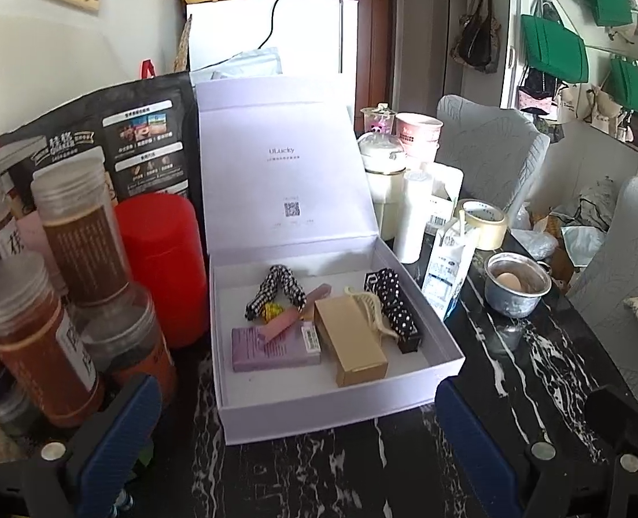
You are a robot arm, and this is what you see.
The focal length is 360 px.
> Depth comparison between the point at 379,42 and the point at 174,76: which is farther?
the point at 379,42
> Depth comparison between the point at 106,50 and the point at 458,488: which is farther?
the point at 106,50
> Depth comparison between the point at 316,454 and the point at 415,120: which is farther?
the point at 415,120
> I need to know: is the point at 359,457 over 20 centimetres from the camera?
yes
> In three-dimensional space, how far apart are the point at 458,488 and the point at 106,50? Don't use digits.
eighty-three centimetres
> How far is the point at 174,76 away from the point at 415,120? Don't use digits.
forty-one centimetres
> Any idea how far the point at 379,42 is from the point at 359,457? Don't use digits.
four hundred seven centimetres
